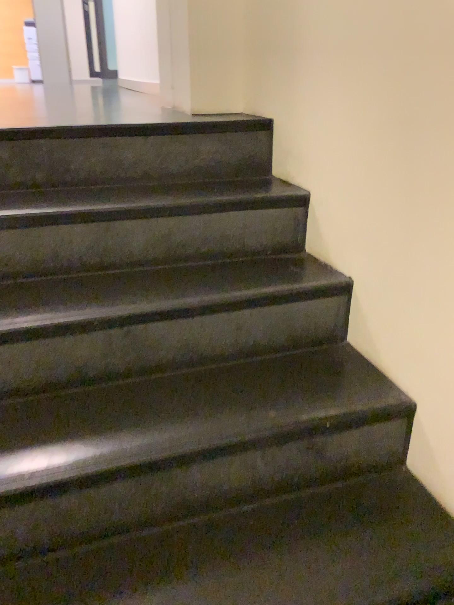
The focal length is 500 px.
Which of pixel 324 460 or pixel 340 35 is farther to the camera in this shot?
pixel 340 35

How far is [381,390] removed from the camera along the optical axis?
1090mm

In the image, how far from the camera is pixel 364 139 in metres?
1.09

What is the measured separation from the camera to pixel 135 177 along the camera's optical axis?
1.47 metres

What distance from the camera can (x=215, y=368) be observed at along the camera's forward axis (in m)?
1.17

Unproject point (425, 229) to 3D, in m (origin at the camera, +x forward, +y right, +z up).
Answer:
(0.94, 0.37, 0.12)

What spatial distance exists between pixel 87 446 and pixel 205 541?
11.1 inches

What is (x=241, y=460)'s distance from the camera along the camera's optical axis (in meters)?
0.96

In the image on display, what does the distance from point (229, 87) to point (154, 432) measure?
1270 mm

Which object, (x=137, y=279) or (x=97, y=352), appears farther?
(x=137, y=279)

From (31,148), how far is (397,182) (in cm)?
97

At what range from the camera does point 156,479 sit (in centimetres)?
93

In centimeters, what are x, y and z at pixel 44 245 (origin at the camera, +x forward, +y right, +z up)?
(122, -44, 12)

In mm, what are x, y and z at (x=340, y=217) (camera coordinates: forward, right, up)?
(1229, 280, 192)

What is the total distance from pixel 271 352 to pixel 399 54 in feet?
2.25

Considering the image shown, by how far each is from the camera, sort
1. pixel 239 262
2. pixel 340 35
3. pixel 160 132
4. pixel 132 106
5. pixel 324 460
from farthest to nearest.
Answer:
pixel 132 106
pixel 160 132
pixel 239 262
pixel 340 35
pixel 324 460

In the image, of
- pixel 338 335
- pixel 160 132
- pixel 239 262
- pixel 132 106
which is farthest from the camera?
pixel 132 106

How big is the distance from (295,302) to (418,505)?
0.50 meters

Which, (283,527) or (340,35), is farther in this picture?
(340,35)

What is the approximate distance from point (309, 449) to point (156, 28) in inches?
70.2

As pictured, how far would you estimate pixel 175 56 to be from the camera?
80.1 inches

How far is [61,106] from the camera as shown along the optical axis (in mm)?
2289

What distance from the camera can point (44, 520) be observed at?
0.88 meters
